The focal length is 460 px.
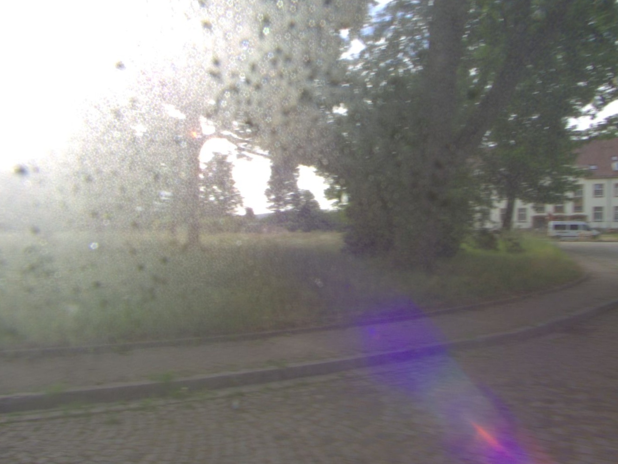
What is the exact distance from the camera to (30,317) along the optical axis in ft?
19.7

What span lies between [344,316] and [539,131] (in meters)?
12.5

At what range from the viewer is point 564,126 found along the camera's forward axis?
15.6 metres

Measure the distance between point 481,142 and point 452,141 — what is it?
916 mm

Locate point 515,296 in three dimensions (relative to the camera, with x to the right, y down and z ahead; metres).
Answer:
(4.25, 1.27, 9.48)

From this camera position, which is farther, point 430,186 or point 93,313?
point 430,186

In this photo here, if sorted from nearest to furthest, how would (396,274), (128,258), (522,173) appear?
1. (396,274)
2. (128,258)
3. (522,173)

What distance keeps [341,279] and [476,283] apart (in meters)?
3.06

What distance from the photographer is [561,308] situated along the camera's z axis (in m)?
8.57

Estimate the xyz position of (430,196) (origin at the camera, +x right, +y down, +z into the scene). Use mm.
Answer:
(3160, -877, 11969)

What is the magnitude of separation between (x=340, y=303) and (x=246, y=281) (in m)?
2.97

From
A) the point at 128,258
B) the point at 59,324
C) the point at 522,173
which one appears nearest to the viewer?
the point at 59,324

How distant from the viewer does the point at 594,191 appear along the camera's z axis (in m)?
78.8

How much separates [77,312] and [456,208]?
10.5 meters

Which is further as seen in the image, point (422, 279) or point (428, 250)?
point (428, 250)

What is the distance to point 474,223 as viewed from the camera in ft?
51.5

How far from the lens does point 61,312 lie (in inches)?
252

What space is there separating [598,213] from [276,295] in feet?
284

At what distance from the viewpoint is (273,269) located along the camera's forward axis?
11.7 m

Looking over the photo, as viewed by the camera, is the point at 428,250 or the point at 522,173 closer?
the point at 428,250

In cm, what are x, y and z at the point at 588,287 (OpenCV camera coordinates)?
(702, 135, 1161)

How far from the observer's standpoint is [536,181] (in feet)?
118

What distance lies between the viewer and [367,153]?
14210 mm
